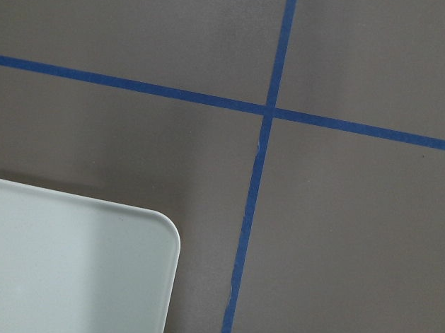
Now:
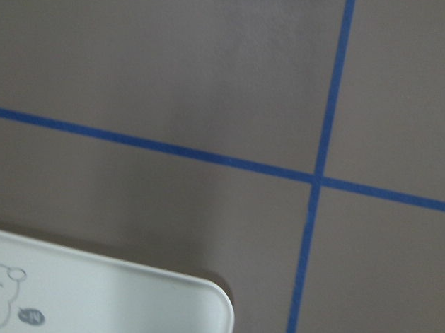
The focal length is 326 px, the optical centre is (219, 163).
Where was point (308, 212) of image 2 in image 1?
[260, 144]
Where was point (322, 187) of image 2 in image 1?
[273, 119]
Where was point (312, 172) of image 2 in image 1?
[264, 104]
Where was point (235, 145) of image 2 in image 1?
[186, 77]
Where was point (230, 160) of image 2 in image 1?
[180, 91]
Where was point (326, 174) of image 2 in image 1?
[277, 106]
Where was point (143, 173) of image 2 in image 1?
[91, 106]
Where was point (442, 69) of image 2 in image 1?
out of view
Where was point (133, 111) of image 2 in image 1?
[79, 42]
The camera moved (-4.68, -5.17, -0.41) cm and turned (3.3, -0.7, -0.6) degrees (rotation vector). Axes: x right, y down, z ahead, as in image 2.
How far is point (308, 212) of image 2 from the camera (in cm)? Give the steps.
In image 1: (260, 144)
Lens distortion: small
Without the rotation = (260, 144) rotated by (-3.3, 0.7, 0.6) degrees = (264, 163)
Parallax in y = 163 - 212 = -49 px
Pixels from centre = 163 - 163 = 0 px
Depth = (focal length * move down - pixels from centre * move ahead) / parallax = (326 * (-5.17) - 0 * (-0.41)) / (-49) = (-1685.42 - 0) / (-49) = -1685.42 / (-49) = 34.4 cm
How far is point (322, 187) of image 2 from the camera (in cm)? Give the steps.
In image 1: (273, 119)
Lens distortion: small
Without the rotation = (273, 119) rotated by (-3.3, 0.7, 0.6) degrees = (277, 139)
Parallax in y = 139 - 187 = -48 px
Pixels from centre = 139 - 163 = -24 px
Depth = (focal length * move down - pixels from centre * move ahead) / parallax = (326 * (-5.17) - (-24) * (-0.41)) / (-48) = (-1685.42 - 9.84) / (-48) = -1695.26 / (-48) = 35.3 cm
